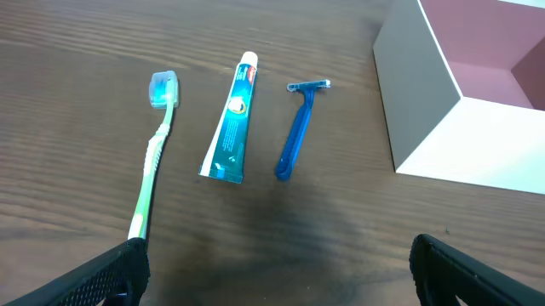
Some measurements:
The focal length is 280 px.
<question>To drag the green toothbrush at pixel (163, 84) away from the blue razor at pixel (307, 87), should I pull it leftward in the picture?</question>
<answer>Yes.</answer>
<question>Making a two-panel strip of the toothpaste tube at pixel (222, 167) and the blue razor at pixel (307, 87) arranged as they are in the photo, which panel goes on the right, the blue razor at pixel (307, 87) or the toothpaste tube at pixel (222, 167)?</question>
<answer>The blue razor.</answer>
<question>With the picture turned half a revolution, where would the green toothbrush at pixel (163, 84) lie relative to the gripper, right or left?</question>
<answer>Right.</answer>
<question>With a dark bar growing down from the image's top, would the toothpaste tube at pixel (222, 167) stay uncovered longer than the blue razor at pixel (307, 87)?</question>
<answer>Yes.</answer>
